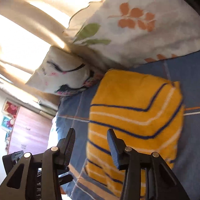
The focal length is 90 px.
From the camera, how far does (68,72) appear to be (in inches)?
12.96

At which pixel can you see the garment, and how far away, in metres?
[135,117], 0.179 metres

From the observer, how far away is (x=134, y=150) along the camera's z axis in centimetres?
7.1

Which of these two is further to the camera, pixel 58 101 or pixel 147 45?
pixel 58 101

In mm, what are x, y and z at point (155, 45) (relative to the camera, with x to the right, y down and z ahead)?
(141, -135, 179)

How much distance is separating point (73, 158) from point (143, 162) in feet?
0.965

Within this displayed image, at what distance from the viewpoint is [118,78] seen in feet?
0.932

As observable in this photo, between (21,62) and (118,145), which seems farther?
(21,62)

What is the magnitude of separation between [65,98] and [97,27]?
50.8cm

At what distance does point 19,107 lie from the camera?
4.419 ft

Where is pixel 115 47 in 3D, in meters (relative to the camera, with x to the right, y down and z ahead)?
(0.044, -0.140, 0.223)

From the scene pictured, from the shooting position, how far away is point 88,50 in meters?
0.308

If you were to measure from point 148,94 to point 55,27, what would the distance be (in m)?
0.347

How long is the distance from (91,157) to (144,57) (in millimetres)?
304

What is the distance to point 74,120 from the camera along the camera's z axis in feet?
1.358

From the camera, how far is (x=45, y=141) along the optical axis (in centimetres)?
157.7

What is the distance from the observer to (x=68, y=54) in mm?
281

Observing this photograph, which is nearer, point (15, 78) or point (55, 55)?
point (55, 55)
